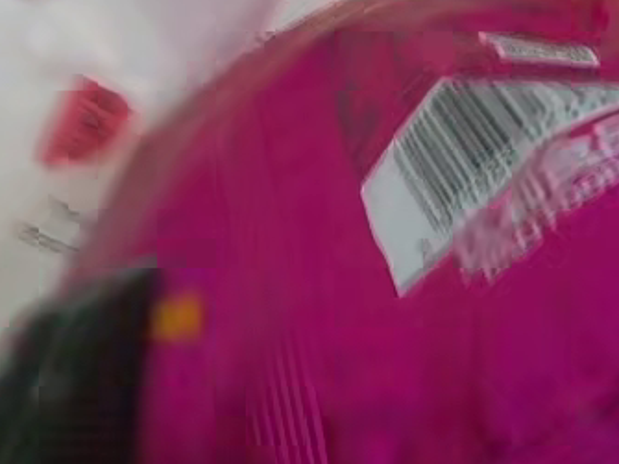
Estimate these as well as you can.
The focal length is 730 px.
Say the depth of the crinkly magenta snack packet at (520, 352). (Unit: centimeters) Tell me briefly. Along the camera's viewing axis, the crinkly magenta snack packet at (520, 352) is 7 cm out.
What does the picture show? A blurry close-up of a shiny magenta surface, probably packaging, with a white barcode label, a dark shape at the lower left and a pale background with a small red patch.
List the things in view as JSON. ["magenta package", "white barcode", "pale printed text", "dark blurry shape", "small yellow-orange patch", "small red patch", "pale background"]
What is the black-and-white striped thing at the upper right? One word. Barcode
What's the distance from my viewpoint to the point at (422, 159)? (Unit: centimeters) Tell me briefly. Relative to the camera, the point at (422, 159) sits at a depth of 10 cm.
